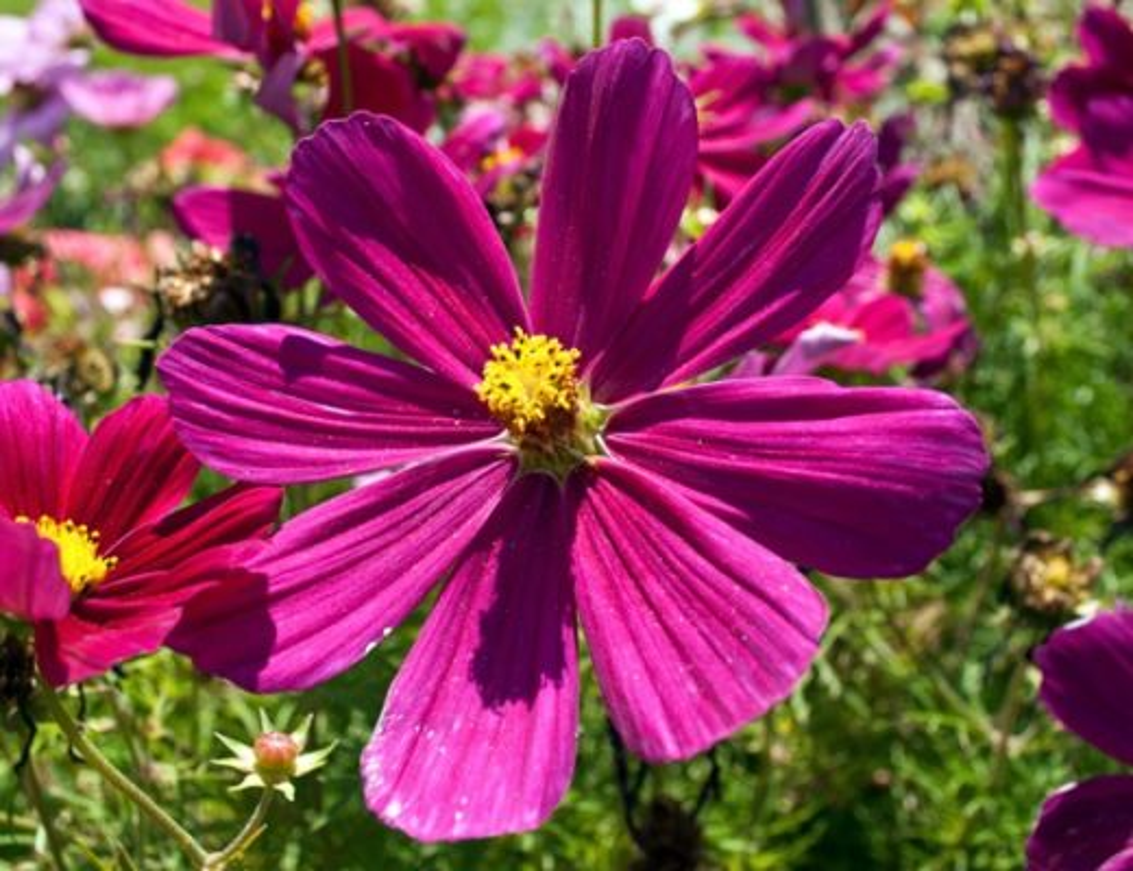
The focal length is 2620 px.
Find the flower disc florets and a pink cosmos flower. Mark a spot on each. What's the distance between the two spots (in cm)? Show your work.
Flower disc florets: at (541, 401), depth ≈ 25.1 cm
Pink cosmos flower: at (565, 447), depth ≈ 25.7 cm
Gap across the image ≈ 0.5 cm
Depth gap = 25.7 − 25.1 = 0.6 cm
Total distance = √(gap across the image² + depth gap²) = √(0.5² + 0.6²) = 0.8 cm
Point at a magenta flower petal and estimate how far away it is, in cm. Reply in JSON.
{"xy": [815, 464], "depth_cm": 23.8}
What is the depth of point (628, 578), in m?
0.243
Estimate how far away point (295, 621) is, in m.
0.239
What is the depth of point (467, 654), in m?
0.243
